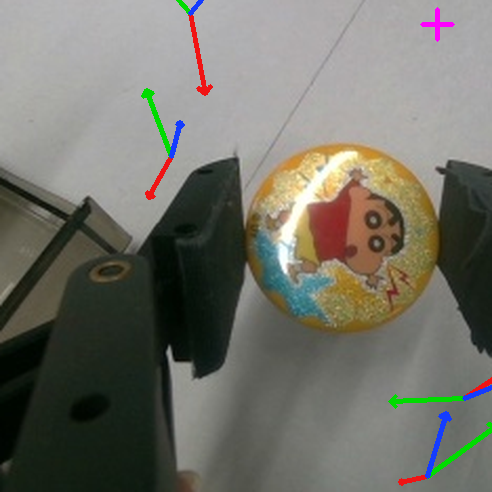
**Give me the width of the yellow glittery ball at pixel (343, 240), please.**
Around 3.9 centimetres

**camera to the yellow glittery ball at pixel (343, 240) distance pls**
Around 9.3 centimetres

